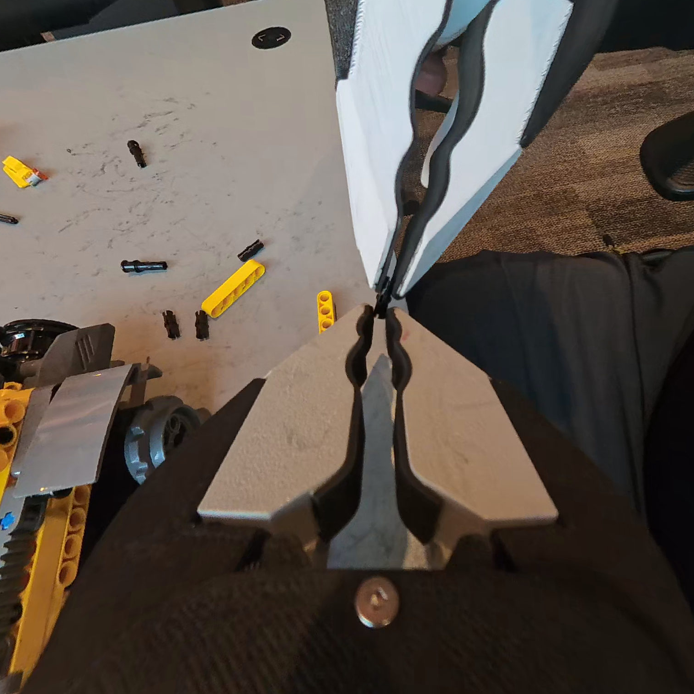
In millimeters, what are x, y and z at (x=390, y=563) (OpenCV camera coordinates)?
(18, 84, 142)

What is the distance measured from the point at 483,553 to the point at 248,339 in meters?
0.163

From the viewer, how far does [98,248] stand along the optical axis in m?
0.248

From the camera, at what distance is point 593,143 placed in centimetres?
109.9

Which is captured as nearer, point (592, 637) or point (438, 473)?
point (592, 637)

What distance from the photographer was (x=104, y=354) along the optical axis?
6.91 inches

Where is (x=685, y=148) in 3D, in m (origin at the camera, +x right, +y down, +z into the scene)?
(0.251, -0.146, 0.248)

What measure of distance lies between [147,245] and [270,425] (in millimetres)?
206

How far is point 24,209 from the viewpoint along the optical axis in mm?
277

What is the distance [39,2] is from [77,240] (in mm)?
317

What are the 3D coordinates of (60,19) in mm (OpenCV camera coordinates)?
(-287, -332, 404)

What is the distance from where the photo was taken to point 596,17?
0.104m

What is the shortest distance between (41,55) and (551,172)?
118.6 cm

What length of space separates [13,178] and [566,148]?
52.98 inches

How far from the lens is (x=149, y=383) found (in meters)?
0.197

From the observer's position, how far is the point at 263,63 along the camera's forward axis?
0.314 m

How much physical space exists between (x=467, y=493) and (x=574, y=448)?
1.05 inches

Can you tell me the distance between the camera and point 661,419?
211 mm

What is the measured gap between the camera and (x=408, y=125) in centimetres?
11.1

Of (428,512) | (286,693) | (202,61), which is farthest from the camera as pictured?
(202,61)

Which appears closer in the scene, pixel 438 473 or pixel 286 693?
pixel 286 693

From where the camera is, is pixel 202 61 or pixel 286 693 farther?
pixel 202 61

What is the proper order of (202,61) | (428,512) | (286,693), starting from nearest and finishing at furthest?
(286,693) → (428,512) → (202,61)
